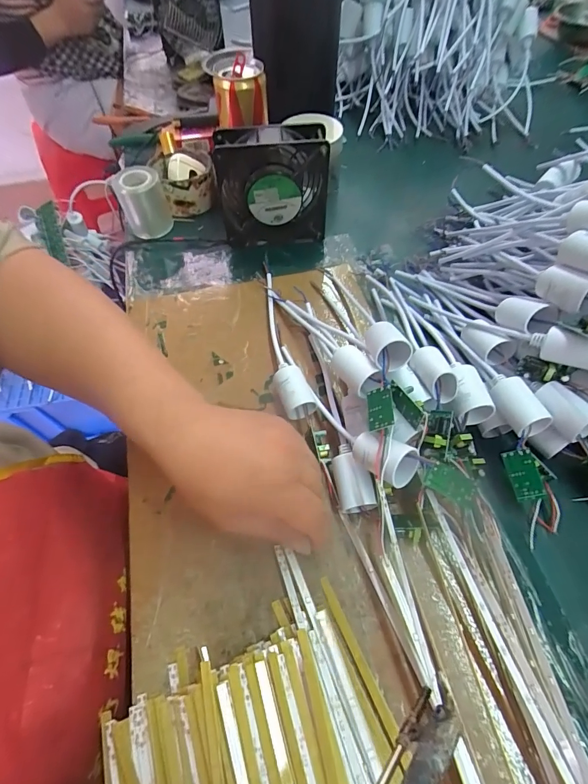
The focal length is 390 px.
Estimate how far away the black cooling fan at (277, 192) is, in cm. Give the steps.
Opposite edges: (270, 125), (270, 244)
Physical span ≈ 13.9 cm
Span in the image = 244 − 125 = 119 px
Depth = focal length × physical span / span in the image = 390 × 13.9 / 119 = 45.6 cm
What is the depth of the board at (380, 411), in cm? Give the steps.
Opposite edges: (379, 388), (381, 430)
Physical span ≈ 3.2 cm
Span in the image = √((381 − 379)² + (430 − 388)²) = 42 px
Depth = focal length × physical span / span in the image = 390 × 3.2 / 42 = 29.7 cm
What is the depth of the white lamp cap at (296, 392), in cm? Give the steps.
Opposite edges: (281, 364), (307, 417)
Physical span ≈ 5.4 cm
Span in the image = √((307 − 281)² + (417 − 364)²) = 59 px
Depth = focal length × physical span / span in the image = 390 × 5.4 / 59 = 35.7 cm
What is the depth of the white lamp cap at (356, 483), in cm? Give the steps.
Opposite edges: (344, 444), (359, 512)
Physical span ≈ 5.7 cm
Span in the image = √((359 − 344)² + (512 − 444)²) = 70 px
Depth = focal length × physical span / span in the image = 390 × 5.7 / 70 = 31.8 cm
